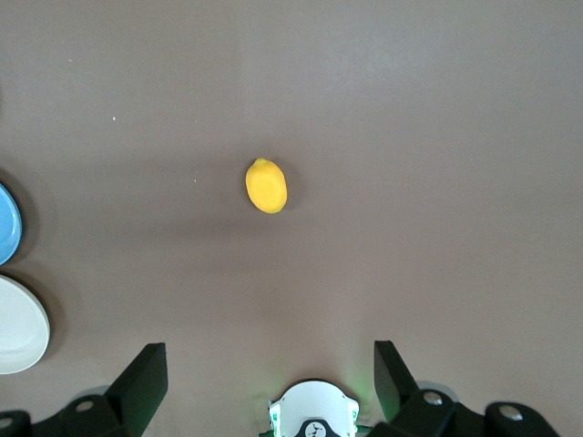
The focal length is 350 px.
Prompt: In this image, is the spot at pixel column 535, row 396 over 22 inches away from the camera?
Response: yes

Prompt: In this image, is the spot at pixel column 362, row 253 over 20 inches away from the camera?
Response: yes

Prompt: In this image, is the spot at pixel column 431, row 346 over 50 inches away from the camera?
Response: no

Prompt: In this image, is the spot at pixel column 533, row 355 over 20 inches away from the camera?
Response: yes

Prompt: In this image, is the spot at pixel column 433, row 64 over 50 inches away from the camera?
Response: no

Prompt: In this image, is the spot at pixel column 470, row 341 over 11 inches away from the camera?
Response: yes

